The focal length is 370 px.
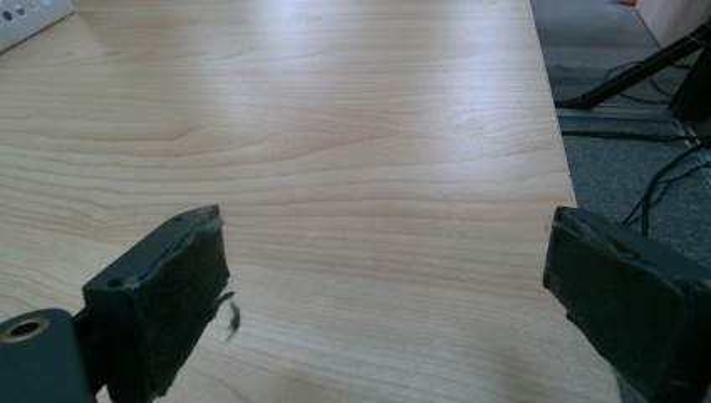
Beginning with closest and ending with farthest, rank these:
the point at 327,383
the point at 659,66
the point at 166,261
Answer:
1. the point at 166,261
2. the point at 327,383
3. the point at 659,66

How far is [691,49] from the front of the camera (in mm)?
1019

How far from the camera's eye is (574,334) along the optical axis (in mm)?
117

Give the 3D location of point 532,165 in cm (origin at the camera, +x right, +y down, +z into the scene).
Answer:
(8.4, -1.7, 17.2)

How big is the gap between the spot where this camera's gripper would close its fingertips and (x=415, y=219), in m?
0.047

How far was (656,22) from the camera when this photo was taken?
1.435 m

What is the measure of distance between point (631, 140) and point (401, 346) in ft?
4.396

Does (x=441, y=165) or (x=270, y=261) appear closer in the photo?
(x=270, y=261)

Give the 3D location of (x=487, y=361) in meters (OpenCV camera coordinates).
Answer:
(0.042, 0.051, 0.114)

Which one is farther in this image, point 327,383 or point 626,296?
point 327,383

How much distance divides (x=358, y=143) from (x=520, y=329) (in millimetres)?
117

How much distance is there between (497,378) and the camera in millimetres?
111

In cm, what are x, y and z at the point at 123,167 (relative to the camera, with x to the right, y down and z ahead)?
(-12.9, -1.9, 20.1)

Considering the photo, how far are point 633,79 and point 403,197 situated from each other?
4.407ft

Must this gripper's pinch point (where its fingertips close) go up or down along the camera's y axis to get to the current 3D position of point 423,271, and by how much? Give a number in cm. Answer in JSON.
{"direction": "down", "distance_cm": 2.0}

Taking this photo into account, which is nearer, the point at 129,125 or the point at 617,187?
the point at 129,125

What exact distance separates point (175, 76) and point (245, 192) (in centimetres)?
15.3

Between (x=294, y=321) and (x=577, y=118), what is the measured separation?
54.38 inches

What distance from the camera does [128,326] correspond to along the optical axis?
0.198 feet

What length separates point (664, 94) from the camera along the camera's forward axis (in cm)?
126.0

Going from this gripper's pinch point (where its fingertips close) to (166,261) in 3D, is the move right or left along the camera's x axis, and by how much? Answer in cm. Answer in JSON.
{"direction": "left", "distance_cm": 4.4}

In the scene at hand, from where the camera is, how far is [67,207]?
7.23 inches

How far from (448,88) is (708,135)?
132.1cm

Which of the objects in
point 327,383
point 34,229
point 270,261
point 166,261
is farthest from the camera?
point 34,229

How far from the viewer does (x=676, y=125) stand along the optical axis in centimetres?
114.8

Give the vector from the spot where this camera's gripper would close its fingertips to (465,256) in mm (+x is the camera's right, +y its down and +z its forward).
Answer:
(34, 15, 29)

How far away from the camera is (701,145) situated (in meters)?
1.073
